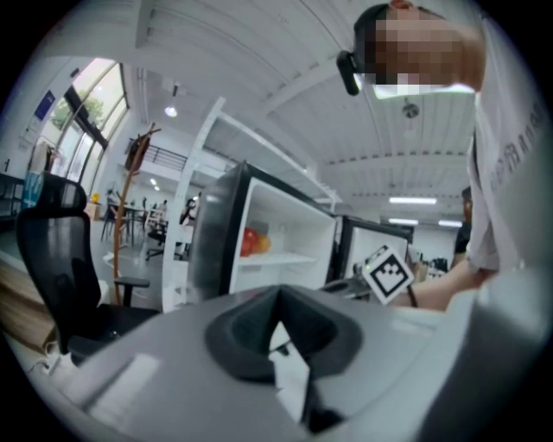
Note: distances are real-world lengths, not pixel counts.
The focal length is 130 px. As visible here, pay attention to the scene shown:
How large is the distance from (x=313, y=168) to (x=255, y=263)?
263.3 cm

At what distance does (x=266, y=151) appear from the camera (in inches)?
42.72

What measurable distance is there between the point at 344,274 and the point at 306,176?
123.7 cm

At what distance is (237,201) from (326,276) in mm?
420

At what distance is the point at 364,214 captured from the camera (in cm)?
455.8

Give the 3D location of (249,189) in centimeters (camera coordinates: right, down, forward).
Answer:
(-4.6, -5.2, 20.9)

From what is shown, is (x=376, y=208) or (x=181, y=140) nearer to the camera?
(x=181, y=140)

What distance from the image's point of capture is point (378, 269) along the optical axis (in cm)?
15.9

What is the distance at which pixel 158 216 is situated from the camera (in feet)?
10.618

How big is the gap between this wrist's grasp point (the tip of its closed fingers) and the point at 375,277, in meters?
0.150

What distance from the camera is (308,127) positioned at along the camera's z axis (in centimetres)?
184.5

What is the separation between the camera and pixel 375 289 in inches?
6.00

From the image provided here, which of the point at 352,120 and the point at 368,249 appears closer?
the point at 368,249

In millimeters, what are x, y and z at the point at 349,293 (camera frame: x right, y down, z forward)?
(121, 121, 185)

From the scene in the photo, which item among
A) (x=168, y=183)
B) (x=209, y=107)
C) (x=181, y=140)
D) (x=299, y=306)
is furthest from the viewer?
(x=168, y=183)

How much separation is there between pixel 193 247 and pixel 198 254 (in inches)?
2.92

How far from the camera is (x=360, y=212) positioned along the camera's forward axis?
182.60 inches

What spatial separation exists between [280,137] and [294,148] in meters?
0.341

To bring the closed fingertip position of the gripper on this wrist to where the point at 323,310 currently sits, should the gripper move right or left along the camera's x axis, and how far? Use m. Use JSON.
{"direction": "right", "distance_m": 0.018}

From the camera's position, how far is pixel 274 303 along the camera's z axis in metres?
0.095

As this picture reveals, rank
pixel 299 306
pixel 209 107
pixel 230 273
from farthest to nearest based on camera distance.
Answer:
pixel 209 107, pixel 230 273, pixel 299 306

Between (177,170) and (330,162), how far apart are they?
5.379 metres

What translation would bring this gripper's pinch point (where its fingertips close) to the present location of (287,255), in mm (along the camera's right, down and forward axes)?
(29, 73, 354)

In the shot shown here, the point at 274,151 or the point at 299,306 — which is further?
the point at 274,151

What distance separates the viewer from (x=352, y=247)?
1.408ft

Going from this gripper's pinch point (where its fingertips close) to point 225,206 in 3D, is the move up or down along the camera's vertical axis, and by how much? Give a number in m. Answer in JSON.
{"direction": "up", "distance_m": 0.077}

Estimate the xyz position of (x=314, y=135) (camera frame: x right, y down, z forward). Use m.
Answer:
(0.661, -1.503, 1.990)
